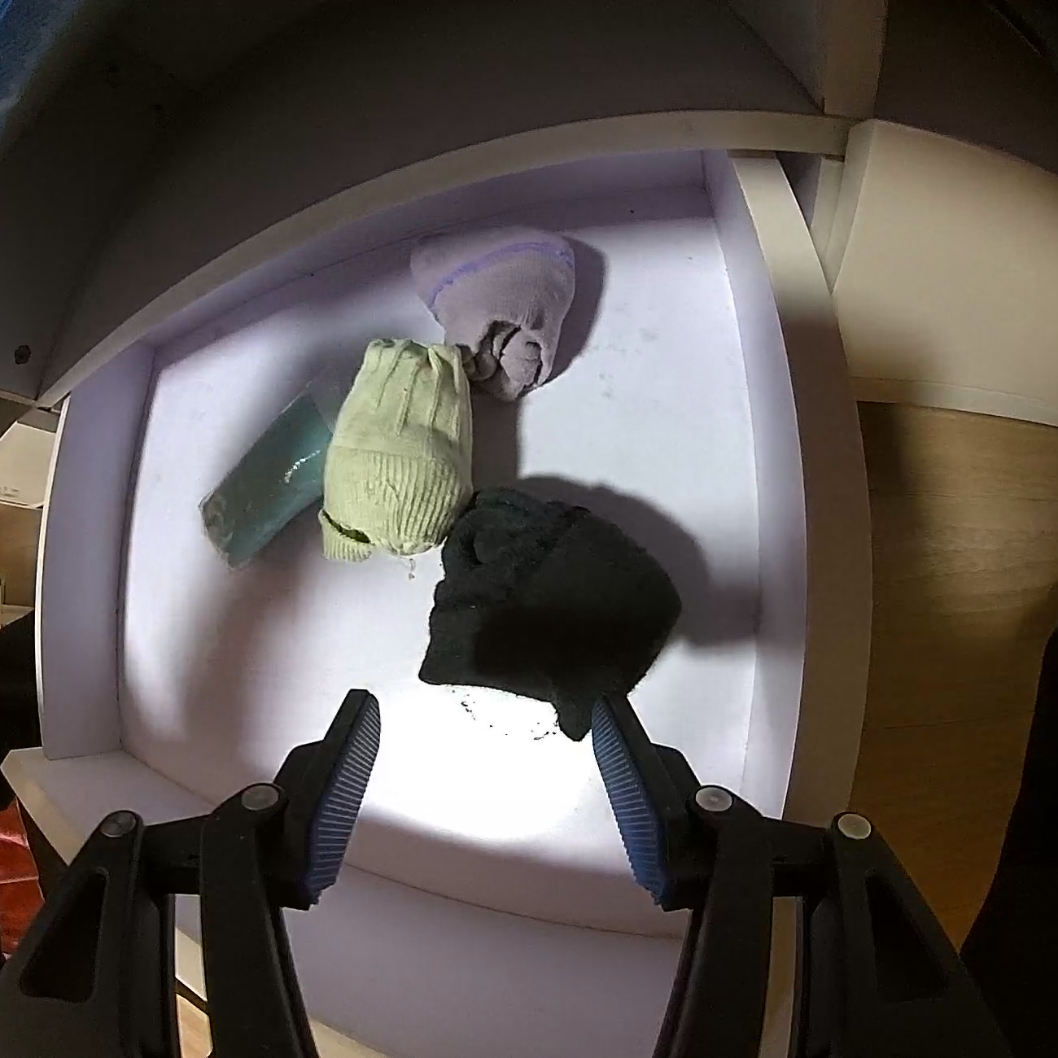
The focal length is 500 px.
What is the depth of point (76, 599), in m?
0.28
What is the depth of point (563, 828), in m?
0.17
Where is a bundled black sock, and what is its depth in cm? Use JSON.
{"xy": [548, 608], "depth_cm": 15.1}
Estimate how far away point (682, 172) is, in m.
0.16
